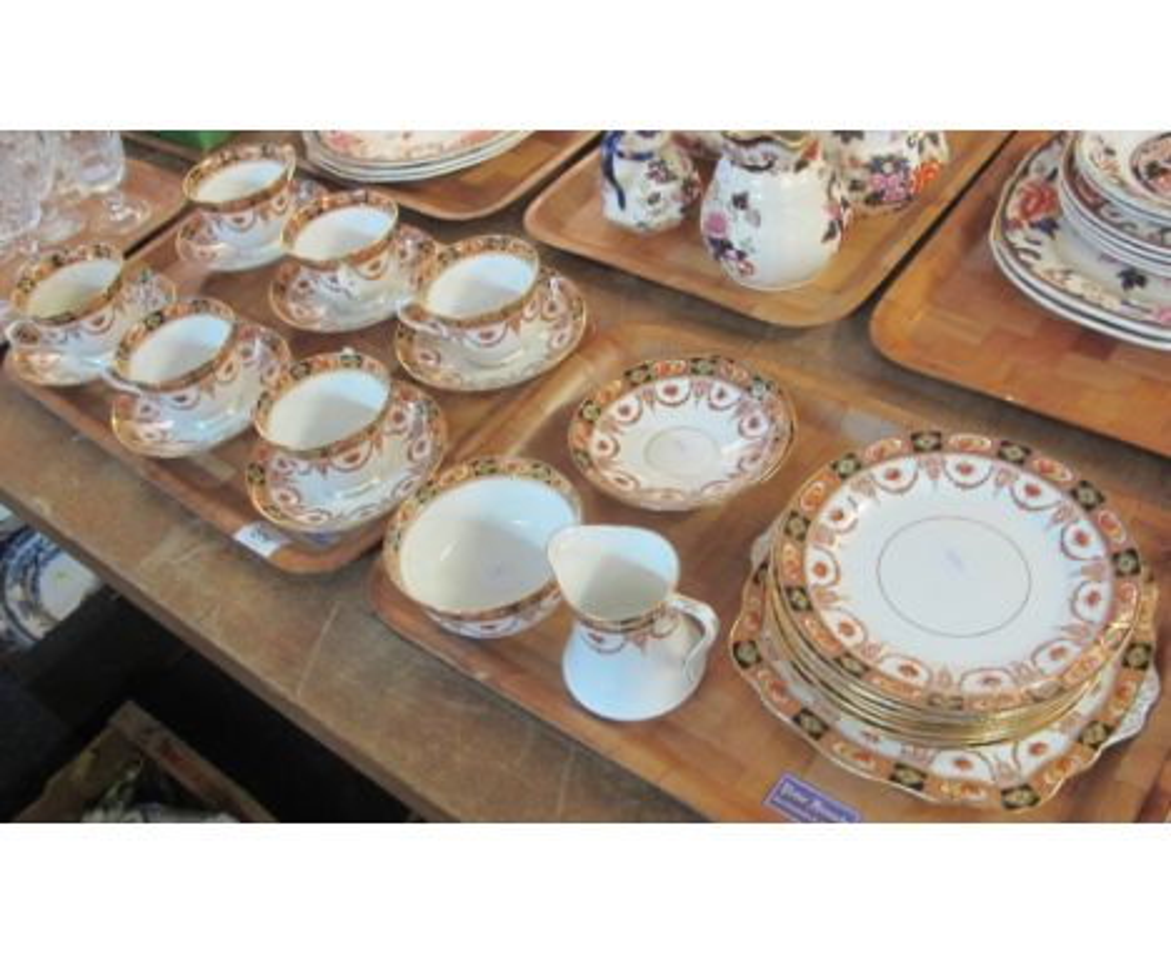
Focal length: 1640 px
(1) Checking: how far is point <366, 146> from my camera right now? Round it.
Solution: ~141 cm
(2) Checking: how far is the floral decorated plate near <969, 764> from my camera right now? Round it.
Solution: ~91 cm
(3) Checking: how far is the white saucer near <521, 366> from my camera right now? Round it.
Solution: ~118 cm
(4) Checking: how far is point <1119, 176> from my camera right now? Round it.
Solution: ~110 cm
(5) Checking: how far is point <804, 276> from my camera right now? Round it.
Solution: ~120 cm
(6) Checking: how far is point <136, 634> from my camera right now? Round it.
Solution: ~142 cm
